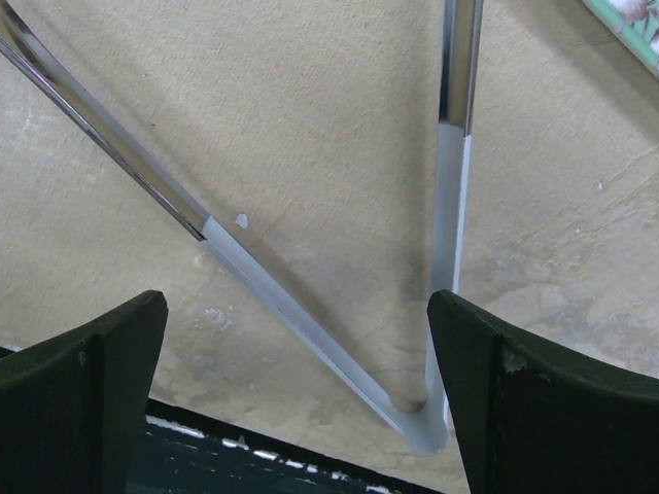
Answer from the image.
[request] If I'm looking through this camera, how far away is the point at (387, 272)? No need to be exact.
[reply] 7in
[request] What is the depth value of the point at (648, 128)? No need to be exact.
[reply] 7in
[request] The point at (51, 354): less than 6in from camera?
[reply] Yes
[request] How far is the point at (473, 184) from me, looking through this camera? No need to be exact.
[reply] 7in
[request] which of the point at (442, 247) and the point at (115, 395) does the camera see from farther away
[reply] The point at (442, 247)
